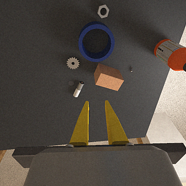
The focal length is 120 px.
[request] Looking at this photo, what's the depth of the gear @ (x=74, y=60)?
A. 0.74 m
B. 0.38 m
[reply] B. 0.38 m
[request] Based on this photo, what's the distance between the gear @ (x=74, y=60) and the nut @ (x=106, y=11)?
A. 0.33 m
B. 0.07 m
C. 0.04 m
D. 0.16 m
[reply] D. 0.16 m
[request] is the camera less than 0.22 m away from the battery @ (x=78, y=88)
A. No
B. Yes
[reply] A. No
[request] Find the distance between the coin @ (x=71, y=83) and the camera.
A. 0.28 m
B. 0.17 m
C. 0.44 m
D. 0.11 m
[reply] C. 0.44 m
